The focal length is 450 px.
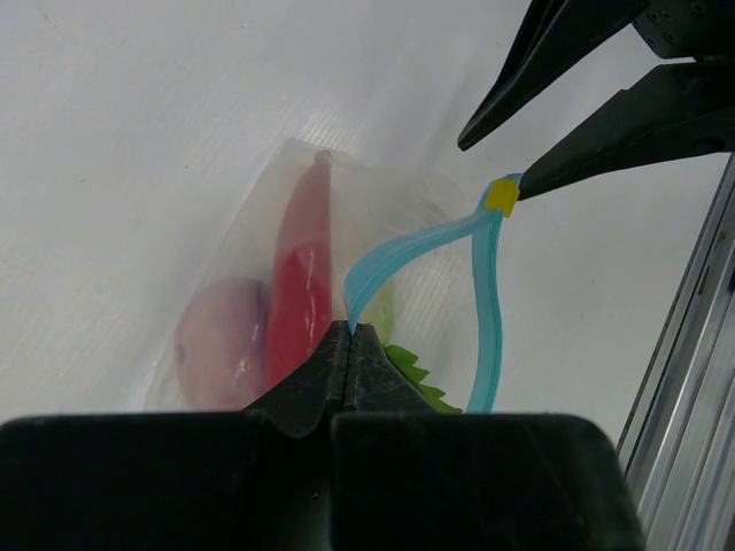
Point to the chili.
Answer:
(301, 287)

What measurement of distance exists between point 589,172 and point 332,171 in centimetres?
17.9

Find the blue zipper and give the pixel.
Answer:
(404, 243)

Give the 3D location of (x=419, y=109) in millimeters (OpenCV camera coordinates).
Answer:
(36, -126, 326)

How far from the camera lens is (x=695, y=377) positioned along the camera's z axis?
0.371 meters

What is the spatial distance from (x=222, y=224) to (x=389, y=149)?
0.126m

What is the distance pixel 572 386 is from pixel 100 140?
36.4 centimetres

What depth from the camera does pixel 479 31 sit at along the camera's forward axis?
1.133ft

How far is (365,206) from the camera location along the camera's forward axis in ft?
1.013

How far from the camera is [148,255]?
271mm

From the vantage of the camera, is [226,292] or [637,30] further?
[226,292]

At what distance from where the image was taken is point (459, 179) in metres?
0.330

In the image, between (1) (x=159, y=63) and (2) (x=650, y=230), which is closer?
(1) (x=159, y=63)

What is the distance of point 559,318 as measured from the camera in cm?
34.1

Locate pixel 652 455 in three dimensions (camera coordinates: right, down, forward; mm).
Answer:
(224, 138, 353)

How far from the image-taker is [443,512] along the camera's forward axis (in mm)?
30

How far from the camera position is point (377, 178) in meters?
0.313

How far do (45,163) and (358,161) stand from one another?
0.190 metres

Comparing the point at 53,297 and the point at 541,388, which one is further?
the point at 541,388
